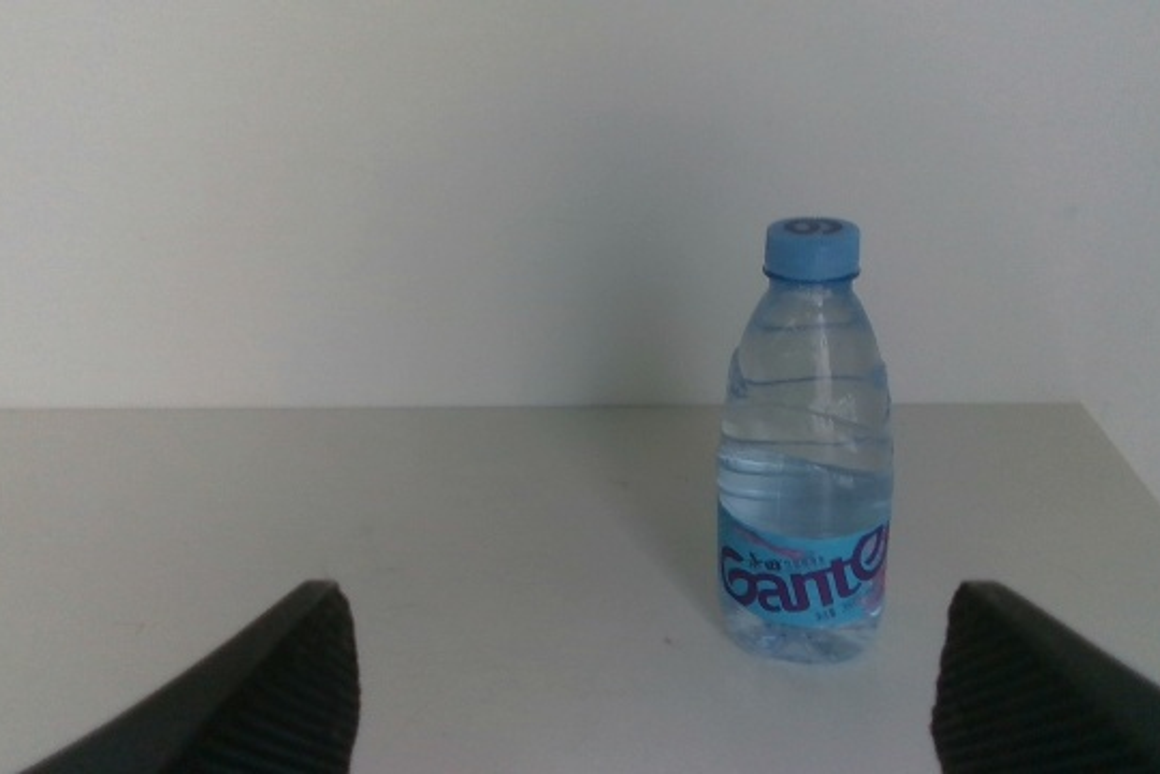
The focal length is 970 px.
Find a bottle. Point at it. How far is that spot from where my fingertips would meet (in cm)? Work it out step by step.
Where the fingertips would meet: pixel (653, 644), depth ≈ 11.9 cm
Bottle: pixel (806, 452), depth ≈ 33.6 cm
Ahead = object depth − fingertip depth = 33.6 − 11.9 = 21.7 cm
Right of the fingertips ≈ 6.5 cm
Down from the fingertips ≈ -0.8 cm
Distance = √(ahead² + right² + down²) = √(21.7² + 6.5² + (-0.8)²) = 22.7 cm
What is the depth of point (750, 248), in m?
0.536
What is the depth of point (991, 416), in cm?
55.4
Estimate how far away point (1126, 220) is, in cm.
51.0
